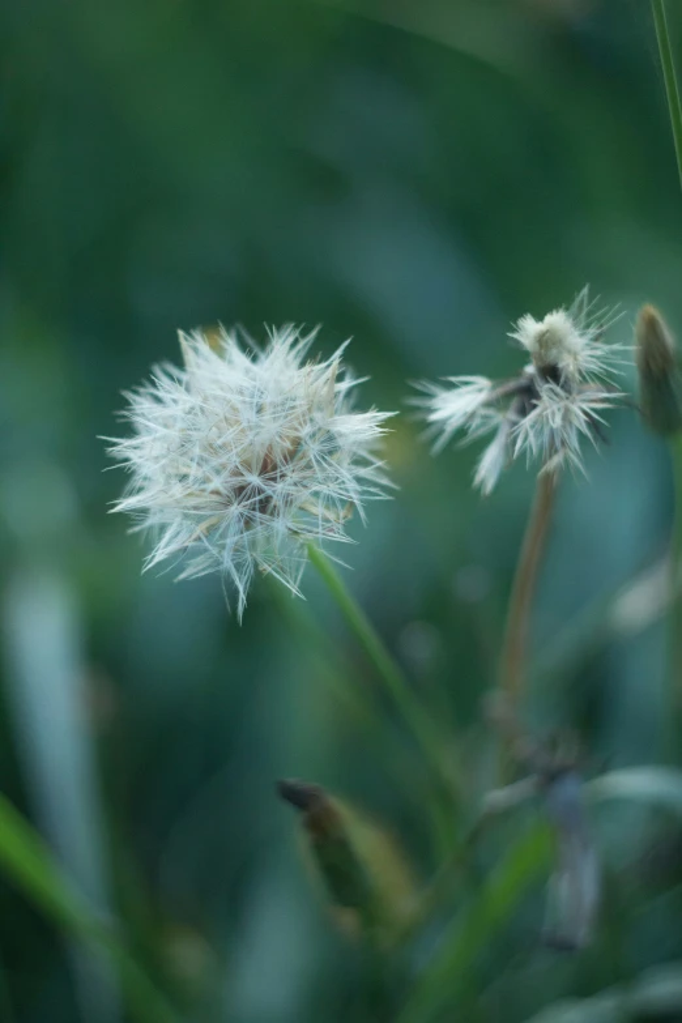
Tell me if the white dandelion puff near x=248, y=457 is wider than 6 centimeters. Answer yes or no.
No
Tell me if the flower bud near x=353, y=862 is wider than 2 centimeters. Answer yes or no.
No
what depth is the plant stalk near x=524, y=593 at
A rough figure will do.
Approx. 20 centimeters
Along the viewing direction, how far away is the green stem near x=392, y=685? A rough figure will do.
Approx. 20 centimeters
